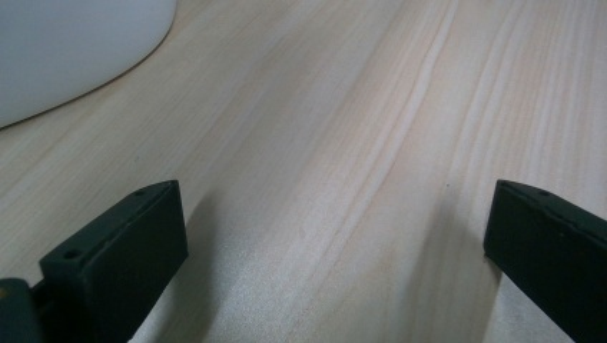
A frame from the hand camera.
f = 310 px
measured depth of the surface at <521, 297>:
92 millimetres.
the surface at <410, 77> distance from lens:
132 millimetres.
farther one between the surface at <155, 66> and the surface at <347, 182>:
The surface at <155, 66>.
camera-nearest of the surface at <421, 56> and the surface at <559, 189>:
The surface at <559, 189>.
the surface at <576, 102> distance to camera:
127 millimetres.
